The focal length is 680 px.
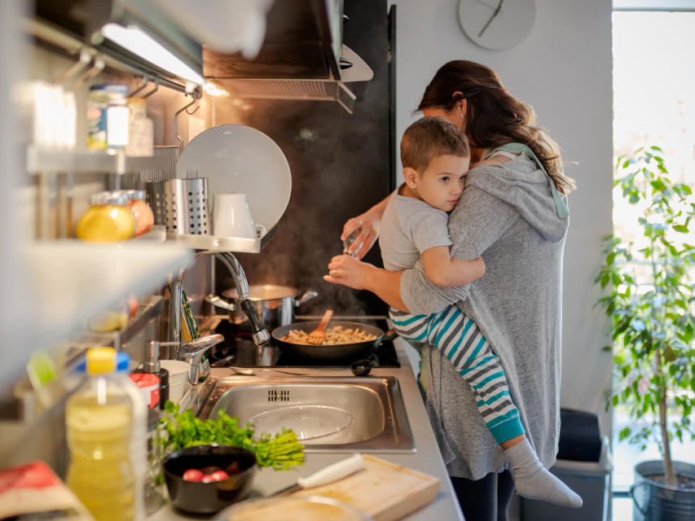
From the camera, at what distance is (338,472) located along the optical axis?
1.10 m

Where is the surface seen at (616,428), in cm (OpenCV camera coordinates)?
(141, 88, 359)

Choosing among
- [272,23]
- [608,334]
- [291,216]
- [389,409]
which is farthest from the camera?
[608,334]

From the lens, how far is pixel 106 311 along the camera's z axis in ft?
1.36

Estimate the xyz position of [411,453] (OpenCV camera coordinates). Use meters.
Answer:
(0.12, 0.36, 1.28)

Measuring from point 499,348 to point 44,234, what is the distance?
1.07 metres

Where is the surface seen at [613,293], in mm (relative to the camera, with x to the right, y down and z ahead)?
(1178, 146, 3026)

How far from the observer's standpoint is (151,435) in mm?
1041

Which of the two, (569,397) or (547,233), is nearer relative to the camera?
(547,233)

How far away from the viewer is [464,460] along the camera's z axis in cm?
161

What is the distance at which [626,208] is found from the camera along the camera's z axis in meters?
3.47

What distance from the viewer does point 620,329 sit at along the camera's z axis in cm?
299

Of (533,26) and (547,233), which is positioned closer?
(547,233)

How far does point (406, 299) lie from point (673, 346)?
191 centimetres

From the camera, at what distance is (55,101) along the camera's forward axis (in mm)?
832

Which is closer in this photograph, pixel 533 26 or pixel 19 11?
pixel 19 11

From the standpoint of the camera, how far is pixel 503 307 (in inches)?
64.4

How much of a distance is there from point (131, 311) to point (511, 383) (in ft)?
2.98

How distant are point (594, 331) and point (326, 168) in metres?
1.51

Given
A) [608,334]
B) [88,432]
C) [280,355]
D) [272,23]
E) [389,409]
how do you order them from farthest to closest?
[608,334], [280,355], [389,409], [272,23], [88,432]

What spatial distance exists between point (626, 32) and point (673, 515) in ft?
7.46

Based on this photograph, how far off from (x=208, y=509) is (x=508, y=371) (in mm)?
872

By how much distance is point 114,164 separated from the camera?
3.43ft
